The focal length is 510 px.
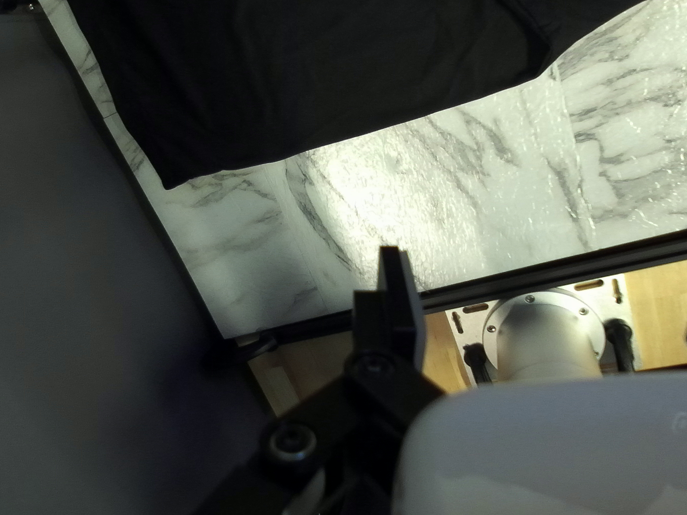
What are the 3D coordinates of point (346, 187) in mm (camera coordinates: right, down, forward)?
(3, -76, 557)

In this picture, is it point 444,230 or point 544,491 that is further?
point 444,230

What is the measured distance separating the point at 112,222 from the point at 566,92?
1.635 feet

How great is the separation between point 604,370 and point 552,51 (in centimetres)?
34.5

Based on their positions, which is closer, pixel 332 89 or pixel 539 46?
pixel 539 46

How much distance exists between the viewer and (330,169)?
0.553 m

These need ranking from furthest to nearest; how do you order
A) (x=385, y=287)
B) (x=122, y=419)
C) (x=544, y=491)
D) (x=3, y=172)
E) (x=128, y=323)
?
(x=128, y=323) > (x=122, y=419) > (x=3, y=172) > (x=385, y=287) > (x=544, y=491)

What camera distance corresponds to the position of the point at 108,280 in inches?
22.48

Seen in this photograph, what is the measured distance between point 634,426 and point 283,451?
0.054 metres

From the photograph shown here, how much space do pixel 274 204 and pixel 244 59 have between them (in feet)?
0.509

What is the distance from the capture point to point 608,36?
0.445m

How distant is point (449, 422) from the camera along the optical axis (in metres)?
0.072

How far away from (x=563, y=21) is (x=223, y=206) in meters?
0.388

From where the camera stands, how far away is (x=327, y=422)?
9.5 cm

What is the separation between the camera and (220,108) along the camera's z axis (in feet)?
1.786

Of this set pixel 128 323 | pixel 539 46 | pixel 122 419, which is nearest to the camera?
pixel 539 46

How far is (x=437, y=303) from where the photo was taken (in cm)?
58.3

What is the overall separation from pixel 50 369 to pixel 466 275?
0.432 metres

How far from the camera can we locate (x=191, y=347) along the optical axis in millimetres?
664

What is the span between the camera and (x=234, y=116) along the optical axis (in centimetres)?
54.6

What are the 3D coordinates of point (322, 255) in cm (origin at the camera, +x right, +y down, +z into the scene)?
(-2.5, -0.2, 60.0)

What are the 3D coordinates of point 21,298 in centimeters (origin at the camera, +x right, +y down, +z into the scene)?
(-30.1, 3.8, 47.6)
